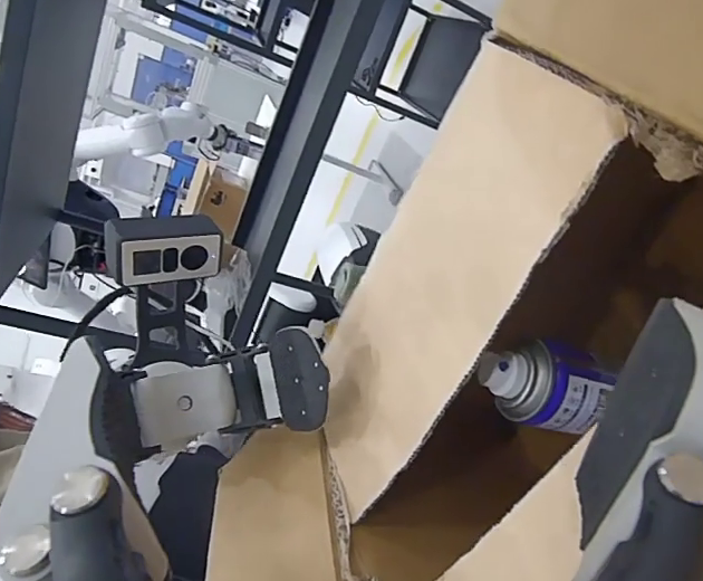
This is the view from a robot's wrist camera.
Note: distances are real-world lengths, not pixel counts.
The Euclidean distance from the point at (373, 373) to the point at (175, 368) measures 4.6 inches.
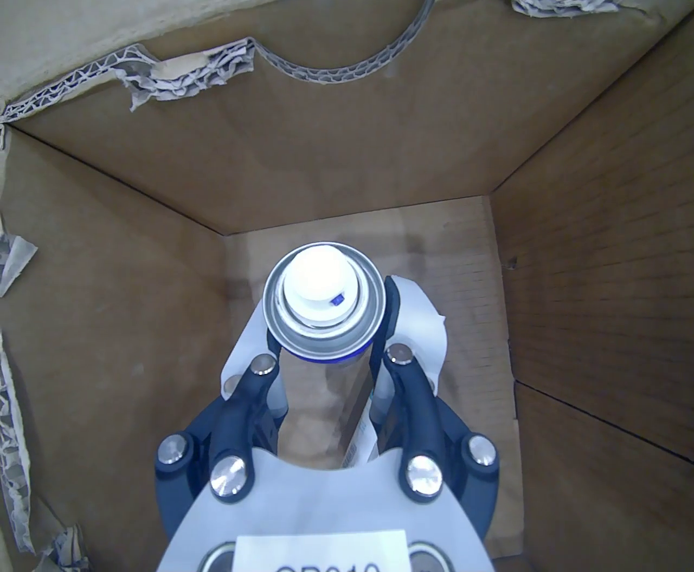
The Euclidean distance from the point at (563, 77) to the spray can located at (326, 293) measures 4.4 inches.
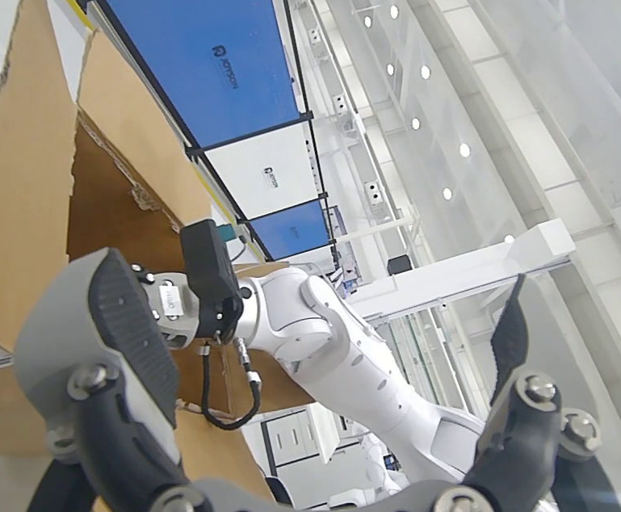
The Euclidean distance from the point at (301, 472) to the point at (172, 59) measures 127.3 inches.
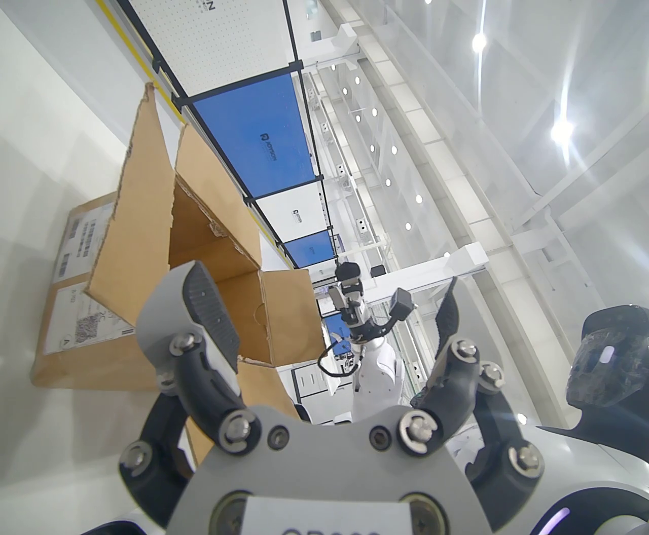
The Euclidean distance from the point at (110, 445) to the box located at (142, 203) measures 12.5 inches.
